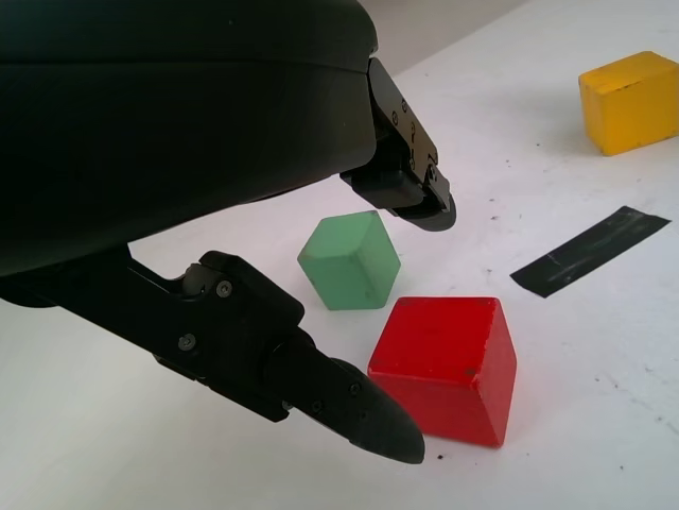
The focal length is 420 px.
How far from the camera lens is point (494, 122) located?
0.39m

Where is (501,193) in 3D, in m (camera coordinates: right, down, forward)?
(0.119, -0.042, 0.304)

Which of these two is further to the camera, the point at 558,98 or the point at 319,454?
the point at 558,98

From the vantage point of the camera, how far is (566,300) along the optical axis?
0.695 ft

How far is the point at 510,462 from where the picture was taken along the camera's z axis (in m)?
0.17

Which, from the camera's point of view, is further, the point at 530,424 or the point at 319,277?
the point at 319,277

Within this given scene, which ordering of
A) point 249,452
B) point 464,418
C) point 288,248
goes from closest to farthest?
point 464,418
point 249,452
point 288,248

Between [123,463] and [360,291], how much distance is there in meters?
0.19

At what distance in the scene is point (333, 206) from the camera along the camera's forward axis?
40.2 cm

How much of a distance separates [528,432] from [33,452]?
34.4cm

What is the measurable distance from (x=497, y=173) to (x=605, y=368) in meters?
0.19

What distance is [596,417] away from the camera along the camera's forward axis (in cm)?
16.4

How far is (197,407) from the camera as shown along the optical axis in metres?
0.27

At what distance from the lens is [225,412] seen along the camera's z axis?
0.26 meters

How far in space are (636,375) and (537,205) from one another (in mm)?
137

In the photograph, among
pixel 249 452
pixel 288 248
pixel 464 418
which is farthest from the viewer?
pixel 288 248

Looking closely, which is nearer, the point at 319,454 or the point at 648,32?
the point at 319,454

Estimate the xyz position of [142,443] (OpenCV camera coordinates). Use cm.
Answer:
(-12.8, 12.5, 26.8)

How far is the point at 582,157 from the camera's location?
0.30 m

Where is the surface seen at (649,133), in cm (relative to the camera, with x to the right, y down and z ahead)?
(20.4, -7.7, 27.0)

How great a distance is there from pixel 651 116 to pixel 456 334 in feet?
0.72

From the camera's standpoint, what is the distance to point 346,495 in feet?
0.61

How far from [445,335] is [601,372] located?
0.237 ft
